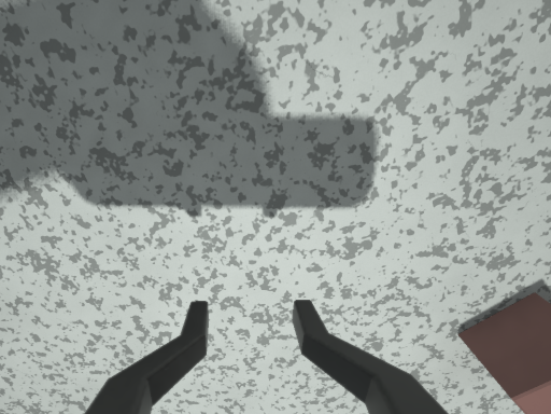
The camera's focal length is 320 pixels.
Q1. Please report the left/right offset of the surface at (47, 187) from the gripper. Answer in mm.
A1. Left 106 mm

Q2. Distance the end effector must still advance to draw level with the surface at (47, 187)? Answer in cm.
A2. About 7.2 cm

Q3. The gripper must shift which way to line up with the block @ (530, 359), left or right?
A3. Right

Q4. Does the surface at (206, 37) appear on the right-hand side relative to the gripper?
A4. No

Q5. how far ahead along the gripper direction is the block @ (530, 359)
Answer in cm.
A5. About 2.9 cm

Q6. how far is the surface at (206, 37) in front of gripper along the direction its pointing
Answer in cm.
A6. About 6.8 cm

